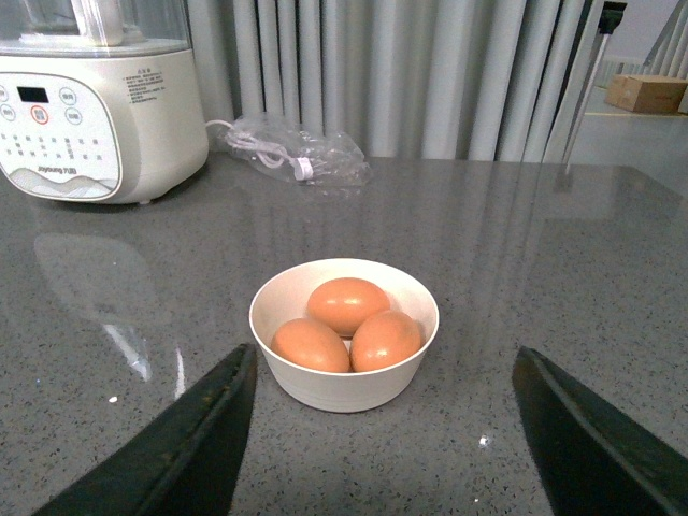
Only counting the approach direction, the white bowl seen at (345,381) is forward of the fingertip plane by 0.09 m.
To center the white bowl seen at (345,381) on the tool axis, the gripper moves 0.01 m to the left and 0.10 m down.
